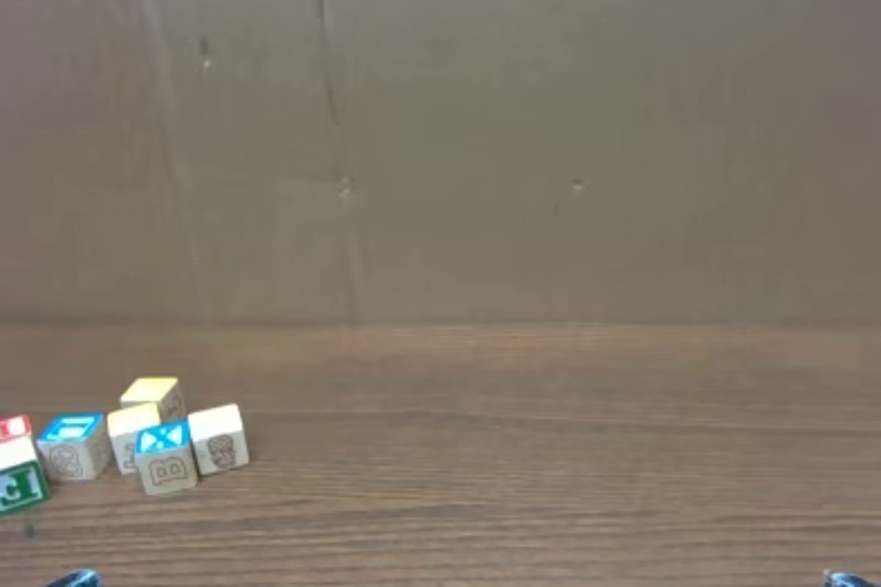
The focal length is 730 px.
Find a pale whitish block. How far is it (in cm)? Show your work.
Pixel: (218, 426)
Edge pixels: (211, 408), (224, 469)
Apparent size = √((224 − 211)² + (469 − 408)²) = 62 px
Actual size ≈ 3.9 cm
Distance from the camera = focal length × actual size / apparent size = 730 × 3.9 / 62 = 45.9 cm
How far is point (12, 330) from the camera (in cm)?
68.6
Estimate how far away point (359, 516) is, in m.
0.405
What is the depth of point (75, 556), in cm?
38.6
